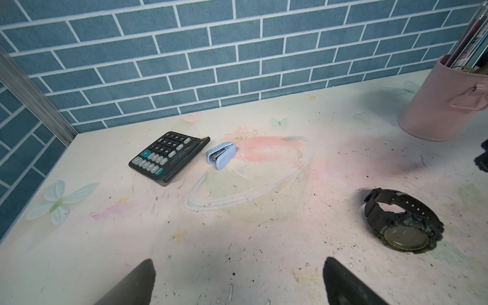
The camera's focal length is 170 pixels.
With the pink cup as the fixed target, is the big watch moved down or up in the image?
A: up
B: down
A: up

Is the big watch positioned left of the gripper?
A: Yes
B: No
B: No

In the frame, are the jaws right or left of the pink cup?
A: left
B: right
A: left

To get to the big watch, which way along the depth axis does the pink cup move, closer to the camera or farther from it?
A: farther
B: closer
B: closer

